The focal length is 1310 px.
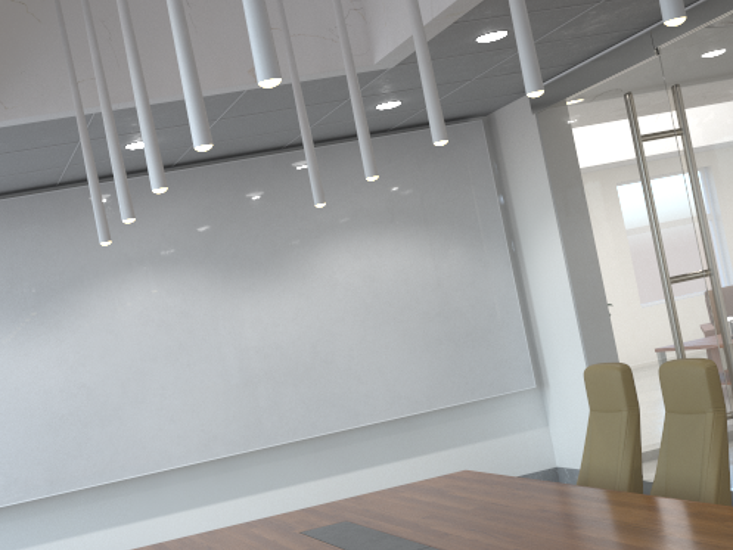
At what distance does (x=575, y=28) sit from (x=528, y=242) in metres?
3.32

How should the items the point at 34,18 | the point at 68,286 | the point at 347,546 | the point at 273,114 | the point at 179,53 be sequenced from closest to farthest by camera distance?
the point at 179,53 → the point at 347,546 → the point at 34,18 → the point at 273,114 → the point at 68,286

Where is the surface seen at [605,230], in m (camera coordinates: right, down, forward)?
(1.88, -0.34, 10.50)

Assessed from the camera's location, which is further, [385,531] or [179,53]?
[385,531]

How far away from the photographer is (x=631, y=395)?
7.06 meters

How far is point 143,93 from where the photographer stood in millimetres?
5649

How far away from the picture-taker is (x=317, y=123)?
34.5 ft

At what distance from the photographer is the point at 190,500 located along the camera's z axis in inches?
435

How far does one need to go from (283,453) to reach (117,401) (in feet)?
5.14

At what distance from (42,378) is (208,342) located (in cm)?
143

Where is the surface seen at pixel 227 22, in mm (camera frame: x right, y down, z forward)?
(-871, -1578, 8219)

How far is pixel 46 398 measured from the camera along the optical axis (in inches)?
415

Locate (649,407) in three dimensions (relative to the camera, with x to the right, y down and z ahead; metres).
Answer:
(2.20, 1.04, 10.34)

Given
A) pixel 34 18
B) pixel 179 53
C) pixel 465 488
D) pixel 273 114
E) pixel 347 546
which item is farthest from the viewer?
pixel 273 114

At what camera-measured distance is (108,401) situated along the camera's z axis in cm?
1071

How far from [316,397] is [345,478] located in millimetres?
813

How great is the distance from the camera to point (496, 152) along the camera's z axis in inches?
479

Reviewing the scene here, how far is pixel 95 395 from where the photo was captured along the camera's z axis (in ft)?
35.0

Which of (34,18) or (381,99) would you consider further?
(381,99)

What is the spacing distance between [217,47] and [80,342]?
3.50m

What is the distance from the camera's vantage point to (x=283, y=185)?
11.3 metres

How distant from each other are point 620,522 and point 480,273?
259 inches
